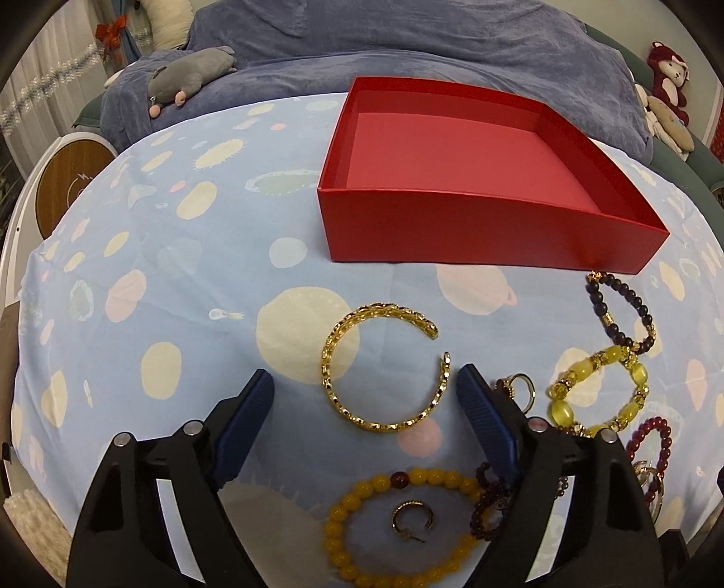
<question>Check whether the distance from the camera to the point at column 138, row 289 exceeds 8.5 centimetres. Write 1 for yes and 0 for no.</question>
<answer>1</answer>
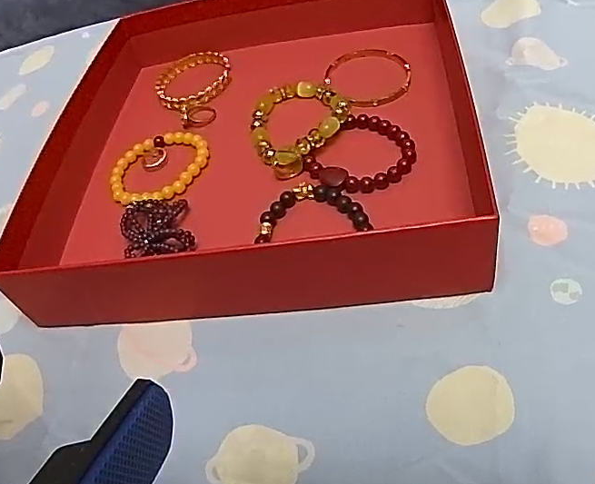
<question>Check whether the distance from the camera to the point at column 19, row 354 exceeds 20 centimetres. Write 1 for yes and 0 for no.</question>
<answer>1</answer>
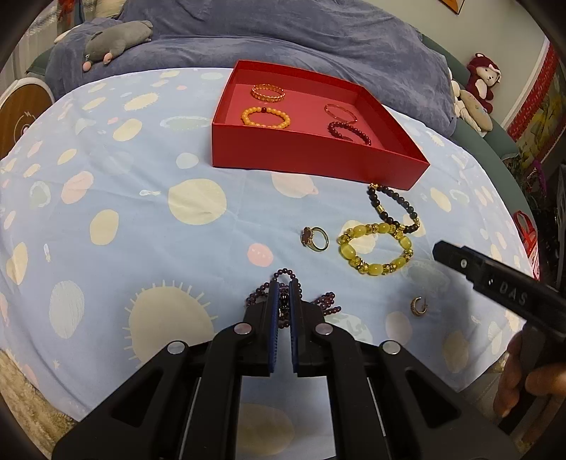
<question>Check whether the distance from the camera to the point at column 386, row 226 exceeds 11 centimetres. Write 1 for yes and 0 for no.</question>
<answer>1</answer>
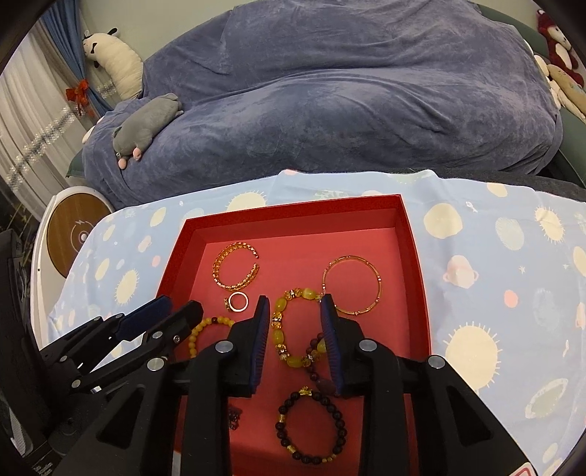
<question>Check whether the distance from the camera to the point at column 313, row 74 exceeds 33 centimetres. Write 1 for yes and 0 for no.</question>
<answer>1</answer>
